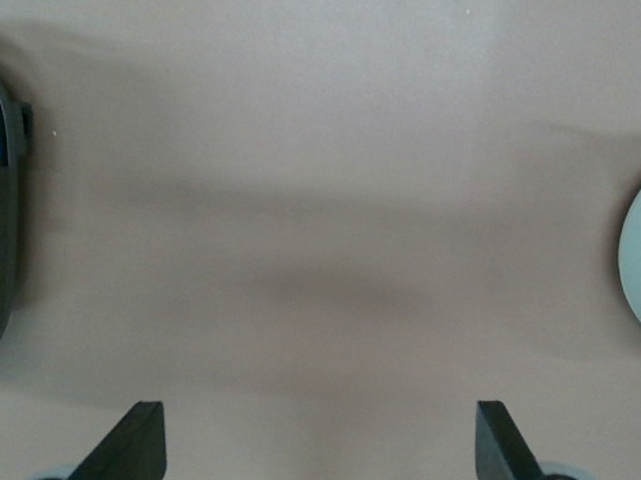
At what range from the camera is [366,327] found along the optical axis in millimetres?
599

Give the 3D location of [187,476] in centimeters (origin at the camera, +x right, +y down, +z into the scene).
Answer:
(-16.1, 28.7, 66.6)

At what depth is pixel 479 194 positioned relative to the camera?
55.0cm

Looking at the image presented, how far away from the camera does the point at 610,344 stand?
58.4 centimetres

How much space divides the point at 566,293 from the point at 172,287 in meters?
0.44

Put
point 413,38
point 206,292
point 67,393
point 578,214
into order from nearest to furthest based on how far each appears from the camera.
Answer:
point 413,38 → point 578,214 → point 206,292 → point 67,393

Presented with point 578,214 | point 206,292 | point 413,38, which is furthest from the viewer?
point 206,292

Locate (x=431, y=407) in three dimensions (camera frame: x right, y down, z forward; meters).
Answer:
(0.130, 0.195, 0.619)

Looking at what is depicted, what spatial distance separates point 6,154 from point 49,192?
82 millimetres

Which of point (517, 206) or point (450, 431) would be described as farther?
point (450, 431)

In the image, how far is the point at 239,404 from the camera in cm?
63.5

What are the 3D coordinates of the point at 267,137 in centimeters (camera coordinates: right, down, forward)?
(-5.4, -10.7, 55.1)

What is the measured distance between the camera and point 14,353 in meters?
0.64

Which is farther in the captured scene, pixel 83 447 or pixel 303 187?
pixel 83 447

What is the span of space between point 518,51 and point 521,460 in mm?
486

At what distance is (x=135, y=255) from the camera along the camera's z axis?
23.47 inches

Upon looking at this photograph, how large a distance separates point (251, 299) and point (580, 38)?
0.44 m

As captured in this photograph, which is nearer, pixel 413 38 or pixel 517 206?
pixel 413 38

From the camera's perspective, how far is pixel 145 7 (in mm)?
526

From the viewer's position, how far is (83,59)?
54.5 centimetres

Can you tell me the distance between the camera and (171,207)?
0.58 metres

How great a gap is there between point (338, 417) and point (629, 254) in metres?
0.37

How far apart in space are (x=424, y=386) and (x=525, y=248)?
0.643ft
